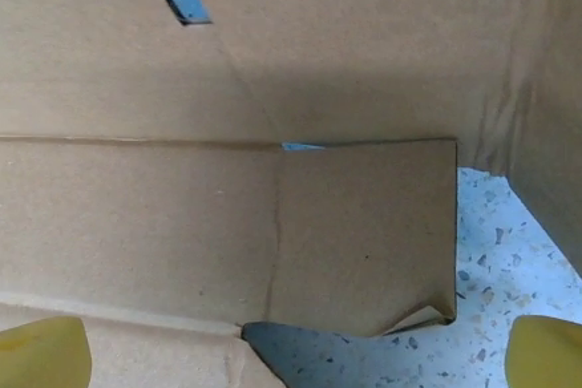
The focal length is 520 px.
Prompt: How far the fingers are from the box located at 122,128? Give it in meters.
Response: 0.099

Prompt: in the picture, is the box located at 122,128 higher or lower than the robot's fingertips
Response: higher

